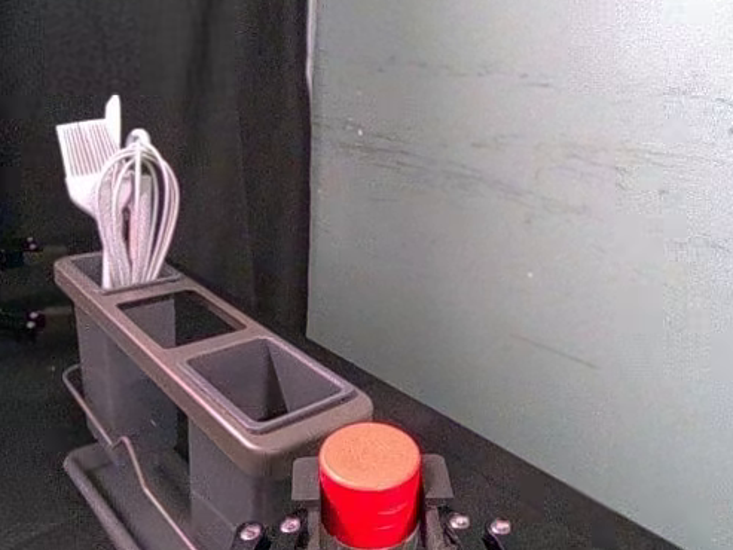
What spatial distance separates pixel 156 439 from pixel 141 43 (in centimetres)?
68.0

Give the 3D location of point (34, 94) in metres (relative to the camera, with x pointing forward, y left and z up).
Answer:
(0.783, 0.465, 0.253)

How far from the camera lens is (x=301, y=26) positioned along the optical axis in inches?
36.61

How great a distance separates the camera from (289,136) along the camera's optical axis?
975 millimetres

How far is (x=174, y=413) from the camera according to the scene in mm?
375

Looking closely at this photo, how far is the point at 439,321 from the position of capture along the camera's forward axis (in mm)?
907

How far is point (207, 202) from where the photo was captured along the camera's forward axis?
99.7cm

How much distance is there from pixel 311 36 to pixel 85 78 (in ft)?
1.178

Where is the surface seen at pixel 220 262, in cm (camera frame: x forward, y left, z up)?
(105.3, 26.6, 2.3)

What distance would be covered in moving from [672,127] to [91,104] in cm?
76.2

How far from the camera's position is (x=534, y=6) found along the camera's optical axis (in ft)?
2.295

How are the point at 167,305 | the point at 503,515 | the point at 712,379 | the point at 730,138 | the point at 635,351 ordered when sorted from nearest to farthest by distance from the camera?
the point at 167,305 → the point at 503,515 → the point at 730,138 → the point at 712,379 → the point at 635,351

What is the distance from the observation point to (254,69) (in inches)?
36.71

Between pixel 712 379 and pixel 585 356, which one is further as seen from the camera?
pixel 585 356

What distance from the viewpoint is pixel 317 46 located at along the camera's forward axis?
953 mm

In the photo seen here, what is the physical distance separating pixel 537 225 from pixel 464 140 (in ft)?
0.502

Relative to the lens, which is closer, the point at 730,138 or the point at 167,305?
the point at 167,305

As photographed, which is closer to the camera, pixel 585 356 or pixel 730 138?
pixel 730 138

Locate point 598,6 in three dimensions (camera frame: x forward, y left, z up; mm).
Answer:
(651, -255, 296)

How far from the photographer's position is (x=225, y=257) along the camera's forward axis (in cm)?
105.4

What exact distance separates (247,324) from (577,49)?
56.3 centimetres

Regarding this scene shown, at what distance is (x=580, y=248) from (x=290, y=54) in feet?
1.784

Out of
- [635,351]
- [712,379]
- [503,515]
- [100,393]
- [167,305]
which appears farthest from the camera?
[635,351]
